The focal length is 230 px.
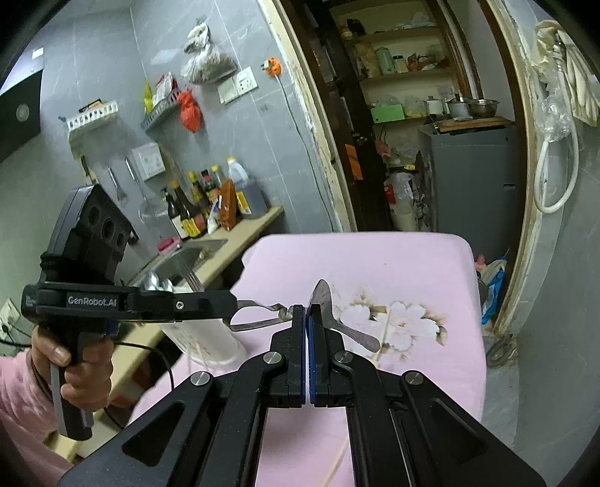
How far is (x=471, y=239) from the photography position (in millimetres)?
942

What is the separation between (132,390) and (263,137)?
87.3 centimetres

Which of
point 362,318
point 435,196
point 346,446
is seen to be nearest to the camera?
point 346,446

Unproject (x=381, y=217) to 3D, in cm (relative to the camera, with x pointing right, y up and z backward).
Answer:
(57.4, 25.6, -157.6)

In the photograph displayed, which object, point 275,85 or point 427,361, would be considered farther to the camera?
point 275,85

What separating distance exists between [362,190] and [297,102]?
100.1 cm

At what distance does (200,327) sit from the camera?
28.4 centimetres

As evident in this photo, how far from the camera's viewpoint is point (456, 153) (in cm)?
75.6

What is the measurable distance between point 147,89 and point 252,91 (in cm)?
59.7

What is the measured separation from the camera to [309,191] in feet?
2.626

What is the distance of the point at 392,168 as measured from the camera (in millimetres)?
1725

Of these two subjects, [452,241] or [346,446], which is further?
[452,241]

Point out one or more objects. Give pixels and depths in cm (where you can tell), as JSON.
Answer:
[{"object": "grey cabinet", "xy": [469, 180], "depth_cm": 79.4}, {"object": "steel spoon", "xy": [325, 300]}]

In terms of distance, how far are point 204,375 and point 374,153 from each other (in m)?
1.550

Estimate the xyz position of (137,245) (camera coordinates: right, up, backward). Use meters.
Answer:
(-0.734, 0.030, -0.842)

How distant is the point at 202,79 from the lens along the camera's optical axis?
0.580m

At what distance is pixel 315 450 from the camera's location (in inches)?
7.42

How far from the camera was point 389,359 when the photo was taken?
26.5 centimetres
